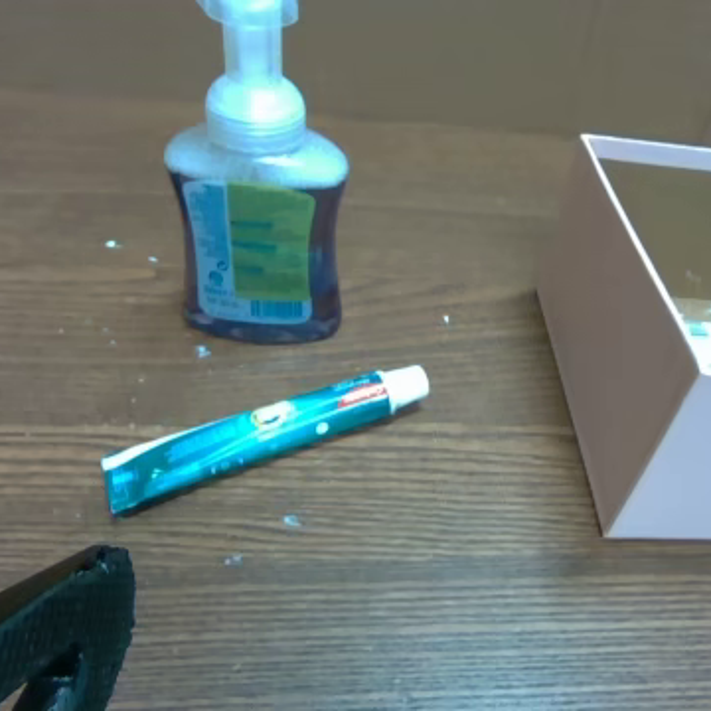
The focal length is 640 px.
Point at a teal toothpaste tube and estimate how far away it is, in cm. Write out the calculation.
Pixel: (153, 471)
Endpoints: (107, 489), (423, 371)
Size in the image = √((423 - 107)² + (489 - 371)²) = 337 px
Actual size ≈ 14.6 cm
Depth = focal length × actual size / size in the image = 640 × 14.6 / 337 = 27.7 cm
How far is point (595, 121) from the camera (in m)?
0.611
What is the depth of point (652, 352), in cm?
24.4
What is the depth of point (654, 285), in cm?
24.5
